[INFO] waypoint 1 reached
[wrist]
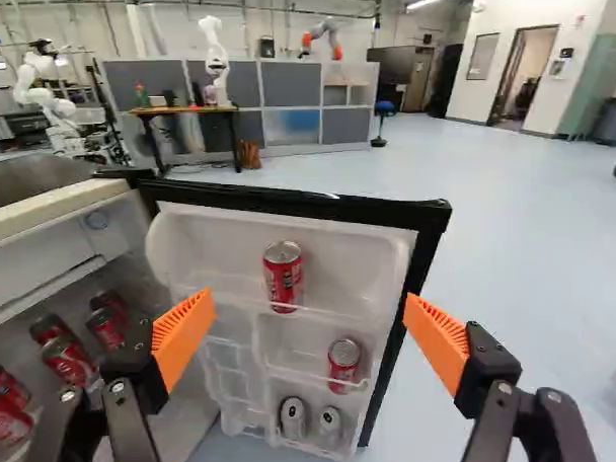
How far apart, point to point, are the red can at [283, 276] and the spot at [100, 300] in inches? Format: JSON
{"estimate_in": 20.1}

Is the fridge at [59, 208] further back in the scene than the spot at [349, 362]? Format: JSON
{"estimate": false}

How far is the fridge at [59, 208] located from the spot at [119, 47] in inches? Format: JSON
{"estimate_in": 323.5}

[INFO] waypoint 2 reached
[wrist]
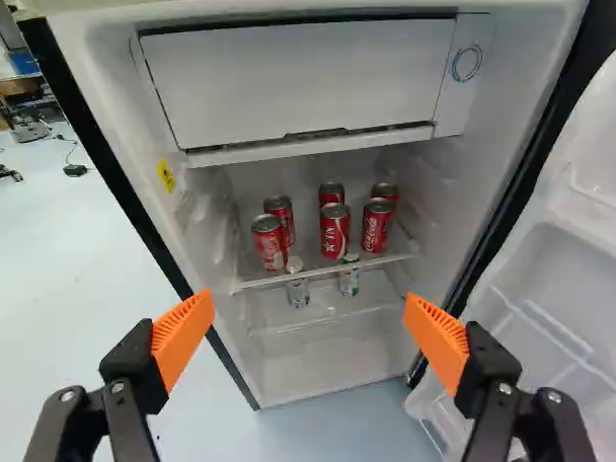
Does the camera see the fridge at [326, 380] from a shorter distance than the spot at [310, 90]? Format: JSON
{"estimate": false}

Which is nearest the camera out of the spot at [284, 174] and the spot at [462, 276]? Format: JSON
{"estimate": "spot at [462, 276]"}

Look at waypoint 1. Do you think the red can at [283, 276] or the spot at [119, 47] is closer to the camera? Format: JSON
{"estimate": "red can at [283, 276]"}

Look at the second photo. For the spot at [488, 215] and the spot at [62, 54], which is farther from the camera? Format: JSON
{"estimate": "spot at [488, 215]"}

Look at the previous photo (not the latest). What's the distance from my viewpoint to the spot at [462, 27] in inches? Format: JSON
{"estimate_in": 275.5}

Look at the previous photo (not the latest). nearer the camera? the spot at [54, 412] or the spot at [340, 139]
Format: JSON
{"estimate": "spot at [54, 412]"}

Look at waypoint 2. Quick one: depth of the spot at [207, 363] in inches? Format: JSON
{"estimate_in": 28.0}

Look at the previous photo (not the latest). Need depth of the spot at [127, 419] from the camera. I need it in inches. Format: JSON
{"estimate_in": 3.4}

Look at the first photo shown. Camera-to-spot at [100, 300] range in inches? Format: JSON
{"estimate_in": 22.0}

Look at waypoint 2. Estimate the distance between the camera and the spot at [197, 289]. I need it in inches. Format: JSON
{"estimate_in": 12.8}

